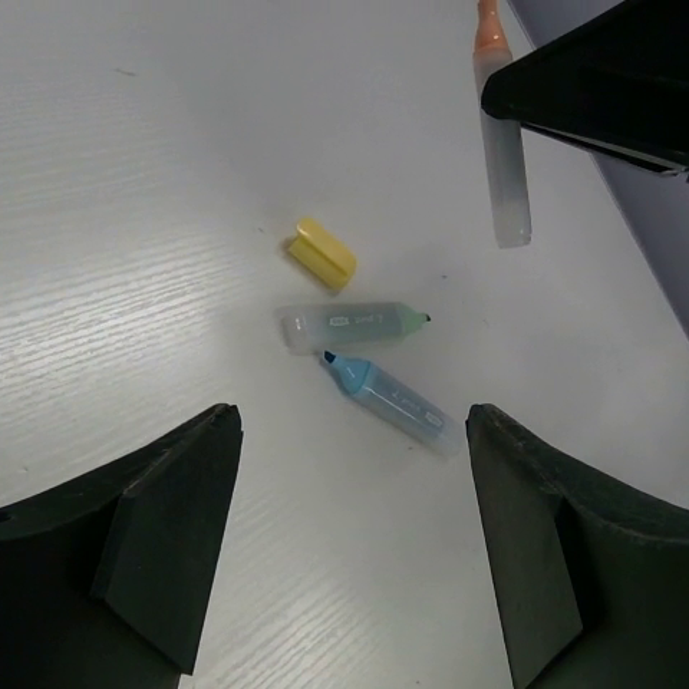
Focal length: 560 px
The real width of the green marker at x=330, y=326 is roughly 2.2 centimetres.
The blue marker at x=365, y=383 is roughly 2.2 centimetres across.
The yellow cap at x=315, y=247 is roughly 2.3 centimetres across.
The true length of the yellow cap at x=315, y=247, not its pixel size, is 4.0 centimetres.
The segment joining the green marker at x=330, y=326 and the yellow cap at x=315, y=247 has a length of 4.6 centimetres.
